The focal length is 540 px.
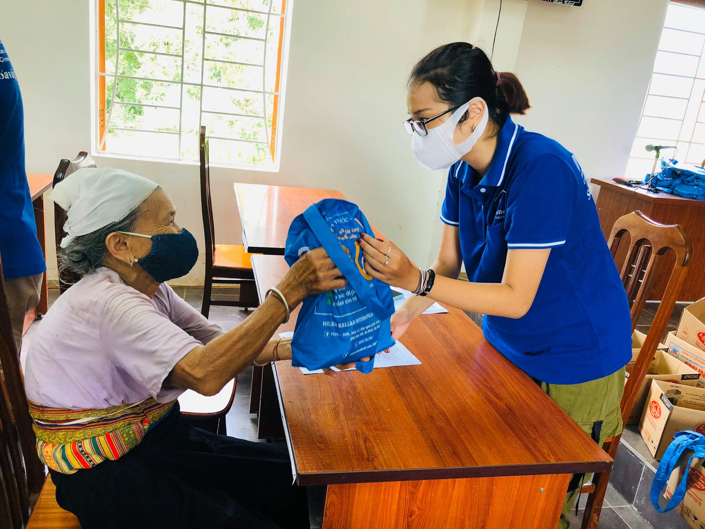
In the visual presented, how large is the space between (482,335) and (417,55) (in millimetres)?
2770

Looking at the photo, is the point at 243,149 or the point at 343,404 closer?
the point at 343,404

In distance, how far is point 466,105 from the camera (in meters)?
1.29

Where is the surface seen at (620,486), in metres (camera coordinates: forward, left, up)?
(2.24, -1.12, -0.92)

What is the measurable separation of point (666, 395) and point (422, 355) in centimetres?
142

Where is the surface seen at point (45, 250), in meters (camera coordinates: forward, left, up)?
(3.52, 2.00, 0.09)

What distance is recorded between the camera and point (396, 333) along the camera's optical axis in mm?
1499

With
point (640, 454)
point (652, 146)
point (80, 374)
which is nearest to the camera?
point (80, 374)

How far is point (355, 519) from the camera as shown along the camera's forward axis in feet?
3.51

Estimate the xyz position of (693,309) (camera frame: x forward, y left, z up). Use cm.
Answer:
(277, -175, -23)

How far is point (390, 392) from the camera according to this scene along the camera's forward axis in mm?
1275

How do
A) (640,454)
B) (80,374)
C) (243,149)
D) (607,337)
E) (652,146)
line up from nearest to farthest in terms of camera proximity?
(80,374)
(607,337)
(640,454)
(243,149)
(652,146)

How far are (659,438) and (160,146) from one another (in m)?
3.40

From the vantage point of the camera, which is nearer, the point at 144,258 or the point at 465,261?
the point at 144,258

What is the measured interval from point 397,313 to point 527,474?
555mm

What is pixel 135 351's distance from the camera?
3.50 feet

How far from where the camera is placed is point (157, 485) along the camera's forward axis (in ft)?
3.77

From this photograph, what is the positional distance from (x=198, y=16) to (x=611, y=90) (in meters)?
3.28

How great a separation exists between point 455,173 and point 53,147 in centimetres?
299

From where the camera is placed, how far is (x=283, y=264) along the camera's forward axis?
6.87ft

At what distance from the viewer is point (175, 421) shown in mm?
1312

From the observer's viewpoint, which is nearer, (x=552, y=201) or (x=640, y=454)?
(x=552, y=201)

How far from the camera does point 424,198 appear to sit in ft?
13.9
